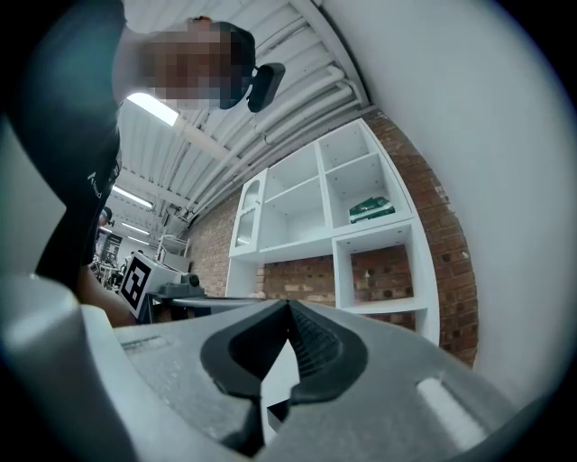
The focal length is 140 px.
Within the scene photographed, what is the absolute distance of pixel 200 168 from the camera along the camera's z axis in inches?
86.65

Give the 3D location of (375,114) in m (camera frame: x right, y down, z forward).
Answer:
(0.847, -1.136, 0.965)

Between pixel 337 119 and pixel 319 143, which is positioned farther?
pixel 337 119

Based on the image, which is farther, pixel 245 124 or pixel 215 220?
pixel 215 220

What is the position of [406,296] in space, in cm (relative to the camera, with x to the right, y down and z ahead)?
(55.1, 31.6, 48.8)

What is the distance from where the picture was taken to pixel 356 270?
0.684 m

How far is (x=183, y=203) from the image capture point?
3.001 m

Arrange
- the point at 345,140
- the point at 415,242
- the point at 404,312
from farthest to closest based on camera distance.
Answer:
the point at 345,140, the point at 404,312, the point at 415,242

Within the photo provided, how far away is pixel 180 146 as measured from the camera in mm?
1742

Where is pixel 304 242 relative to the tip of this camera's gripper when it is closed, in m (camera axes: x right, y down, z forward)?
(0.071, 0.001, 0.471)

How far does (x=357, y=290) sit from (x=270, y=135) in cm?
163.4

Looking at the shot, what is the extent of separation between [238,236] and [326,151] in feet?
2.783

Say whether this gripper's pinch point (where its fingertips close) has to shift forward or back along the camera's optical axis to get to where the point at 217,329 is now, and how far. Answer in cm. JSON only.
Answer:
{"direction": "back", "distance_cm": 4.9}

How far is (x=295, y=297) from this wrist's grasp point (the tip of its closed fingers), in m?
0.852

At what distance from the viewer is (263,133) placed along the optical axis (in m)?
1.394

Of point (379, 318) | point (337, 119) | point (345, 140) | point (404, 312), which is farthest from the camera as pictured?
point (337, 119)

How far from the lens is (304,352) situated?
7.8cm

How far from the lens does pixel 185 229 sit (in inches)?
151.66

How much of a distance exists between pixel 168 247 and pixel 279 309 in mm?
4644

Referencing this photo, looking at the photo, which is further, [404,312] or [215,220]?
[215,220]

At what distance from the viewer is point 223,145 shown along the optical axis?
5.976 feet

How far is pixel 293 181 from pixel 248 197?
390 mm

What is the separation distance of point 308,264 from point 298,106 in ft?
5.110

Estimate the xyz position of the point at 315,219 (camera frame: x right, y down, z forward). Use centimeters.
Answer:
(17.0, -6.5, 89.0)

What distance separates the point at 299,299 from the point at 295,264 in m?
0.236

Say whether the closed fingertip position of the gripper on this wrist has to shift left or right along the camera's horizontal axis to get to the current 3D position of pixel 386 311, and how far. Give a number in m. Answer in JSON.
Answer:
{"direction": "right", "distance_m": 0.285}

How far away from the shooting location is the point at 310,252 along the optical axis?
0.707 m
